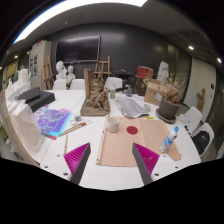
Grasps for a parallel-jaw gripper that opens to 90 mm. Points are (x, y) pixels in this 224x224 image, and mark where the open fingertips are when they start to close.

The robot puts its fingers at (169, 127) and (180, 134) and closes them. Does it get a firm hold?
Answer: Yes

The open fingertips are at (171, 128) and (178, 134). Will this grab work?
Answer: Yes

